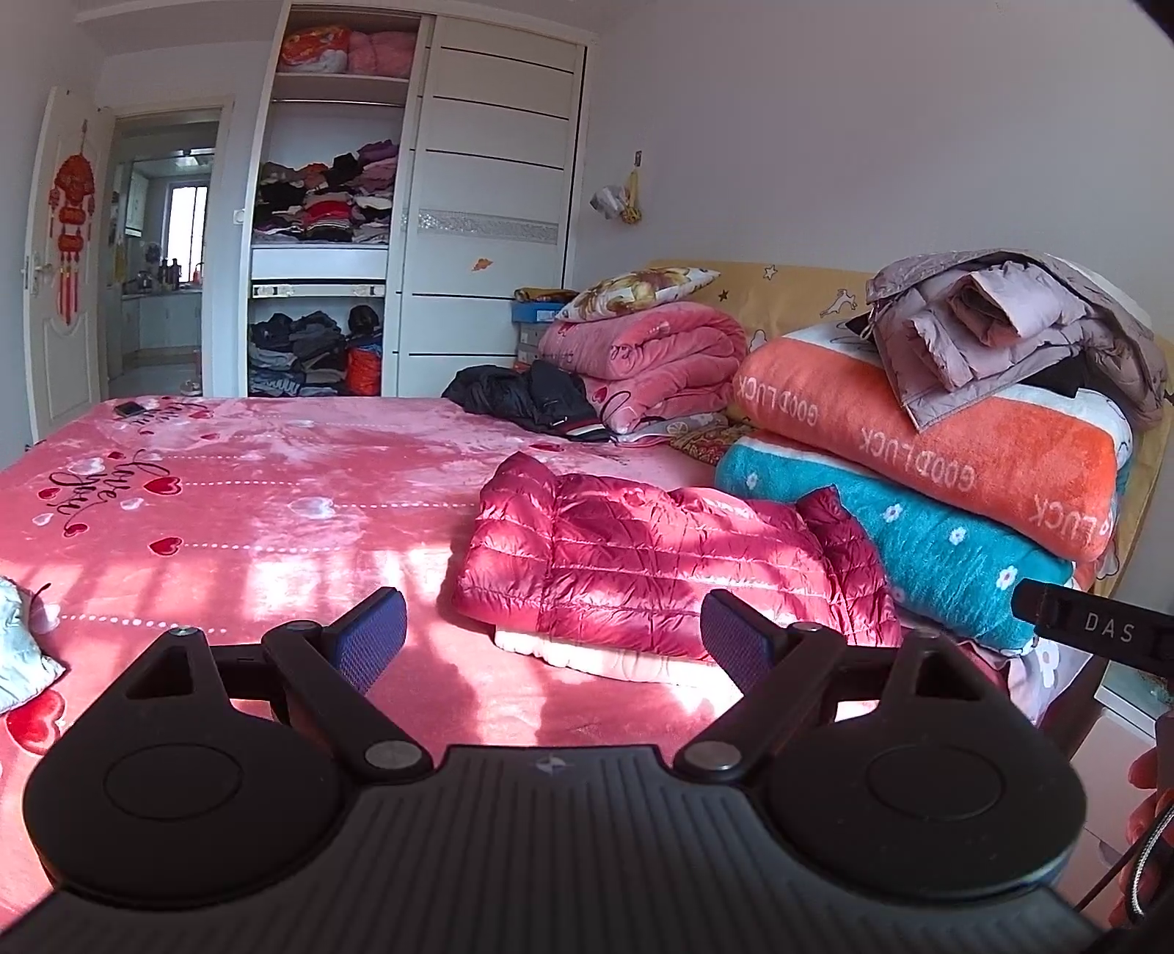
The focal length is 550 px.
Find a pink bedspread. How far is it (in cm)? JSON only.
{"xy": [670, 359], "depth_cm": 145.4}
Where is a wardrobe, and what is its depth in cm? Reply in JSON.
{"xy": [483, 120], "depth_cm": 241.4}
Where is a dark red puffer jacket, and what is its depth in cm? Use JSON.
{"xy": [580, 558], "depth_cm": 56.2}
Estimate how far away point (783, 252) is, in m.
1.558
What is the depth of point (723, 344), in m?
1.501
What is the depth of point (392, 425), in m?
1.403
